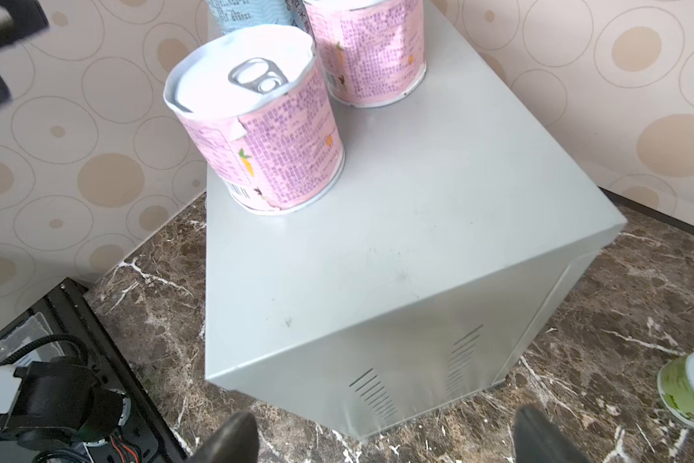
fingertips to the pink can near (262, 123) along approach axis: 9.0 cm.
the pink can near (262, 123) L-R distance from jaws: 5.2 cm left.
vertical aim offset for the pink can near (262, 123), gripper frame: 6.4 cm up.
